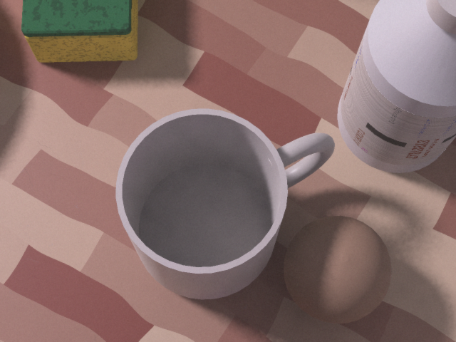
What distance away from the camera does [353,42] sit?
48.5cm

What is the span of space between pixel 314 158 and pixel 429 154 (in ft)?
0.22

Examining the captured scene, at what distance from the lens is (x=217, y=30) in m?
0.49

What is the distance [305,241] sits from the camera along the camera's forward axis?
0.40 metres

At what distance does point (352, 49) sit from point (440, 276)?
0.486 feet

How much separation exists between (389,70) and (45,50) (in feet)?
0.69

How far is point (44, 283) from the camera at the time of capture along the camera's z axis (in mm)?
438

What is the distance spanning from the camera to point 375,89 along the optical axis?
38.2 centimetres

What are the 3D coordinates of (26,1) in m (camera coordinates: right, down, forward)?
(-0.116, -0.098, 0.446)

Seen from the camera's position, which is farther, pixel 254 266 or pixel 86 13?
pixel 86 13

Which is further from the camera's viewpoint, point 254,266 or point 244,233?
point 244,233

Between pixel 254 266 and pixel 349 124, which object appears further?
pixel 349 124

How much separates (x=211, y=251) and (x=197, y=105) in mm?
91

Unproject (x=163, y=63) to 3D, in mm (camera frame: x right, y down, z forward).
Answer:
(-40, -66, 479)

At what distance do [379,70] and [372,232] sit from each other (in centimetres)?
8.7

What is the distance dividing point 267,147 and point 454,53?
96mm

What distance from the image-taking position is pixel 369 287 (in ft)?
1.27

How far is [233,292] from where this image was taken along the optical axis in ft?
1.42

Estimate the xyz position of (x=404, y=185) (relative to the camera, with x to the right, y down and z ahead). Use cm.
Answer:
(10.4, 0.9, 45.7)

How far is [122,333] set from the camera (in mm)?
430

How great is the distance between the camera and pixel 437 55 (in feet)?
1.14
